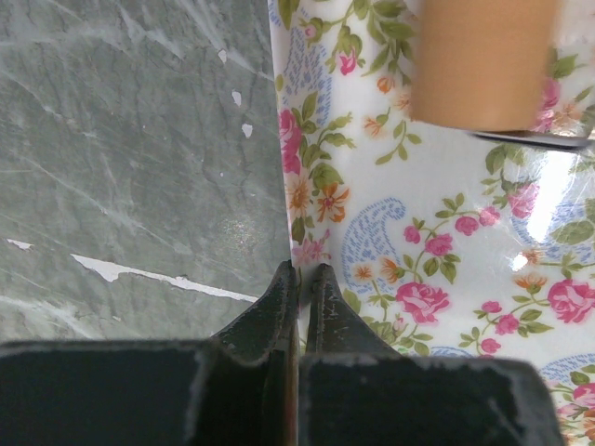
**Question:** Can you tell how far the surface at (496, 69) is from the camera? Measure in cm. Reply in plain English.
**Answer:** The surface at (496, 69) is at a depth of 9.3 cm.

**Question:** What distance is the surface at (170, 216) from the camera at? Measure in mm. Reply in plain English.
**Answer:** From where the picture was taken, the surface at (170, 216) is about 159 mm away.

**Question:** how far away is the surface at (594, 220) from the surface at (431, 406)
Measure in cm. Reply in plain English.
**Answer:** A straight line from the surface at (431, 406) to the surface at (594, 220) would be 12.7 cm long.

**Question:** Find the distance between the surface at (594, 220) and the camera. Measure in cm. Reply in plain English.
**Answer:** The distance between the lens and the surface at (594, 220) is 12.3 cm.

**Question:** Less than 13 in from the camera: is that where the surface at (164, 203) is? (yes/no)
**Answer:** yes

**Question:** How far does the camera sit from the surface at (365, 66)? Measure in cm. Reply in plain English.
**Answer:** Looking through the camera, the surface at (365, 66) is about 11.9 cm away.

